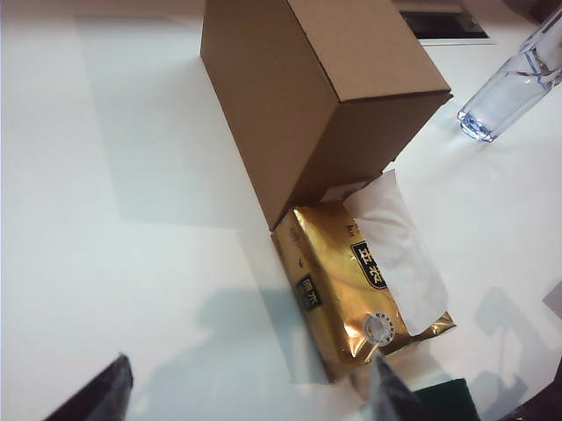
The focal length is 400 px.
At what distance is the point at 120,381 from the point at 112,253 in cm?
25.2

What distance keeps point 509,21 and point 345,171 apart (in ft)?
2.228

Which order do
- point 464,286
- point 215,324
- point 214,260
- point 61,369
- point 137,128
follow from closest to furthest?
point 61,369
point 215,324
point 214,260
point 137,128
point 464,286

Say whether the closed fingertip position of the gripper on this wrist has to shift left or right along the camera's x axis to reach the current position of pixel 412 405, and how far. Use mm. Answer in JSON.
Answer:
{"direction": "right", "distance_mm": 34}

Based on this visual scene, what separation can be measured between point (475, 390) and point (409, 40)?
0.303 meters

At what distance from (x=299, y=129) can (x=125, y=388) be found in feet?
0.715

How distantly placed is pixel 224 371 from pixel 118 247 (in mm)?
130

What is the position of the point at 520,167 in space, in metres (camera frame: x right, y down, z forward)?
(0.315, -0.059, 0.545)

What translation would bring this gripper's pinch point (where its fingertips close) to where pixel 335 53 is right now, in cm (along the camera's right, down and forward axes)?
(3.9, -13.7, 15.5)

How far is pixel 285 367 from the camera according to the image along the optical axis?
318 millimetres

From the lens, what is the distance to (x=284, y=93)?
0.952ft

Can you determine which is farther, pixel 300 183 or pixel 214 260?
pixel 214 260

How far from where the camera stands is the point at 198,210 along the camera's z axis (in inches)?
14.28

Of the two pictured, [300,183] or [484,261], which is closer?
[300,183]

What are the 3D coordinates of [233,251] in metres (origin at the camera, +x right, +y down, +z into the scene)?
(-0.049, 0.035, 0.353)

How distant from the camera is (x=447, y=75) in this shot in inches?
23.75

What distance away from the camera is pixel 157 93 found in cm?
41.5

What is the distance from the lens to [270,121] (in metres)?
0.324

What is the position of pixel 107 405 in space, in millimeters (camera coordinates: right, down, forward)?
(-37, 40, 82)

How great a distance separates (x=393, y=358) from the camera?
0.350m

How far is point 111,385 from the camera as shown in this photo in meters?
0.084

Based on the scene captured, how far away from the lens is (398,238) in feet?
1.110

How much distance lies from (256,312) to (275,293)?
24 mm

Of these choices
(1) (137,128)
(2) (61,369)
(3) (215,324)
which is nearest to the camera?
(2) (61,369)

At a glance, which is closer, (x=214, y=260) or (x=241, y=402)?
(x=241, y=402)

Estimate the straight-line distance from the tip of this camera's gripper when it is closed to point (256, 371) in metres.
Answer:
0.231

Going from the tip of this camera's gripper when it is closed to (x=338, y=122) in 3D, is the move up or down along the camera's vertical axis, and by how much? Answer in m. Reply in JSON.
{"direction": "up", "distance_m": 0.094}
